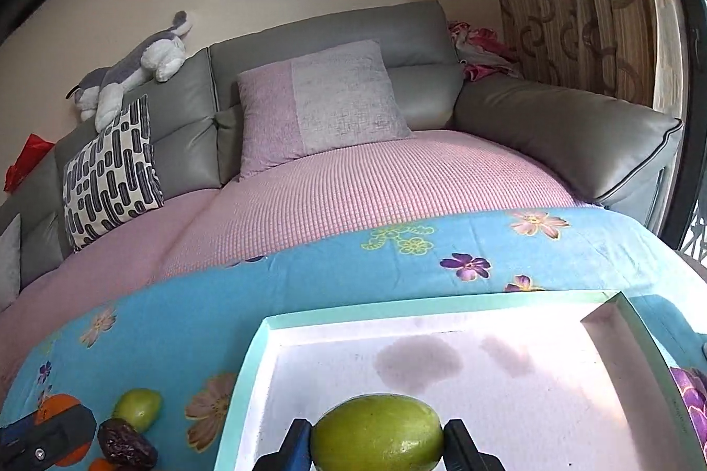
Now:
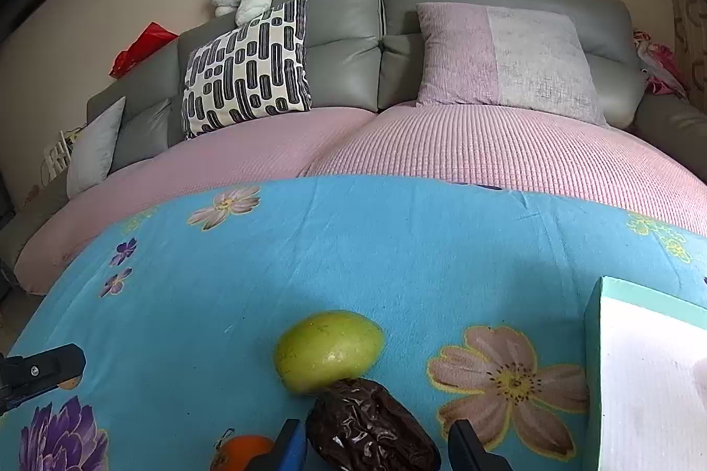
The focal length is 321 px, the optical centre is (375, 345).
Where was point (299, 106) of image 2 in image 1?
[154, 204]
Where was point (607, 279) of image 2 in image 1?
[270, 318]
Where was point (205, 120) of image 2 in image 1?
[85, 233]
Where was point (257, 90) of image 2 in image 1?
[118, 198]
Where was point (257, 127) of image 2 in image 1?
[122, 235]
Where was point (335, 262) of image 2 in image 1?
[150, 356]
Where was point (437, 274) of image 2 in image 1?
[197, 348]
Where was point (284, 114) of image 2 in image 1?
[143, 215]
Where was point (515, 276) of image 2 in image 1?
[241, 333]
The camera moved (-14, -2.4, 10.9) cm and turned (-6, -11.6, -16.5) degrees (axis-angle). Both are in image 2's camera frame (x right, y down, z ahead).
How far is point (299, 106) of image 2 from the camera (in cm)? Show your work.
In image 1: (154, 204)
Lens distortion: too large to triangulate
Estimated depth ≈ 58.9 cm
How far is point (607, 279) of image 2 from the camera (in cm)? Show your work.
In image 1: (270, 318)
Lens distortion: too large to triangulate
Estimated depth ≈ 13.1 cm
